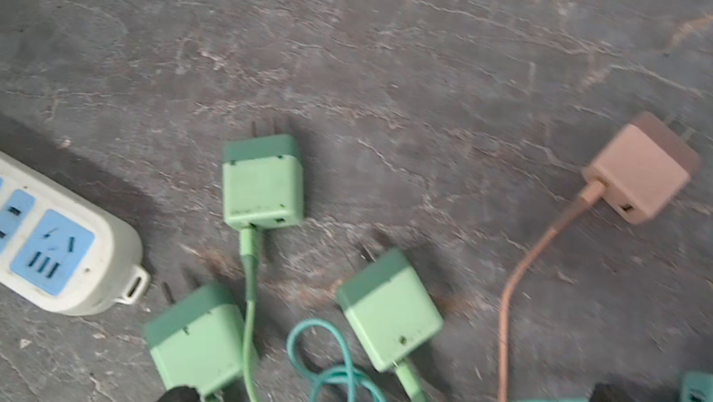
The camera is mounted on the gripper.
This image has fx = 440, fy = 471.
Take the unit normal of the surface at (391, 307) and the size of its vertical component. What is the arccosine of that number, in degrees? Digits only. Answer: 2
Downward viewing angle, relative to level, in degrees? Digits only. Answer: 75
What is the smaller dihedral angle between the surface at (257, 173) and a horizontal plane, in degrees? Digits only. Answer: 1
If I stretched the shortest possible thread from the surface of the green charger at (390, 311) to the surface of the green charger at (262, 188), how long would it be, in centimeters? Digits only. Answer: 4
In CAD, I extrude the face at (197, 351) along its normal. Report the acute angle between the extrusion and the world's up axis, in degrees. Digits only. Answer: 5
